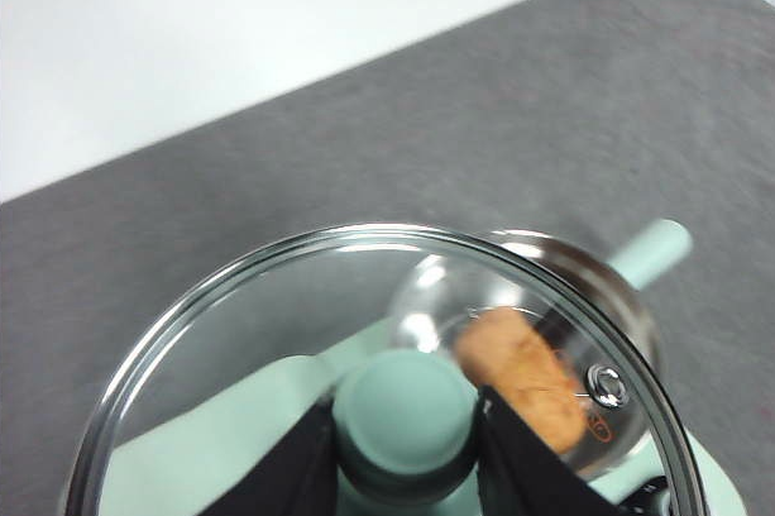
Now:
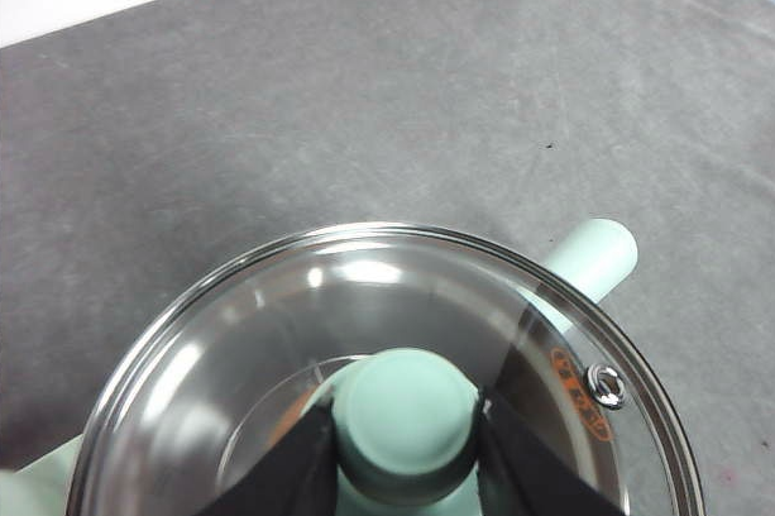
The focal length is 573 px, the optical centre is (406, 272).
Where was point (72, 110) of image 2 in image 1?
[295, 150]
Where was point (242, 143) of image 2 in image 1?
[405, 171]
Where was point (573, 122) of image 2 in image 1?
[653, 152]
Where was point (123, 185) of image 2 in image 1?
[330, 200]
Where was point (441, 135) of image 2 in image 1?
[548, 164]
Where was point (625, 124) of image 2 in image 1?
[697, 154]
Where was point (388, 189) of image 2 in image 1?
[508, 203]
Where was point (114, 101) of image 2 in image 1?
[321, 144]
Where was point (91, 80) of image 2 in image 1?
[305, 130]
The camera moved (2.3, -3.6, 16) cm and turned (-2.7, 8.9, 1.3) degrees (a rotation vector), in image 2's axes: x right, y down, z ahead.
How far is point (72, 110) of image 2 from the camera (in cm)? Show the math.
Match in image 1: (295, 150)
Lens distortion: small
Corrected for the turn = (295, 150) rotated by (2.7, -8.9, -1.3) degrees = (194, 119)
Parallax in x = 194 − 72 = 122 px
Pixels from centre = 194 − 406 = -212 px
Depth = (focal length × move right − pixels from centre × move ahead) ÷ parallax = (573 × 2.3 − (-212) × 16) ÷ 122 = (1317.9 − (-3392)) ÷ 122 = 4709.9 ÷ 122 = 38.6 cm
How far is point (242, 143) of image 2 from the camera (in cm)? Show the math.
Match in image 1: (405, 171)
Lens distortion: small
Corrected for the turn = (405, 171) rotated by (2.7, -8.9, -1.3) degrees = (312, 142)
Parallax in x = 312 − 242 = 70 px
Pixels from centre = 312 − 406 = -94 px
Depth = (focal length × move right − pixels from centre × move ahead) ÷ parallax = (573 × 2.3 − (-94) × 16) ÷ 70 = (1317.9 − (-1504)) ÷ 70 = 2821.9 ÷ 70 = 40.3 cm
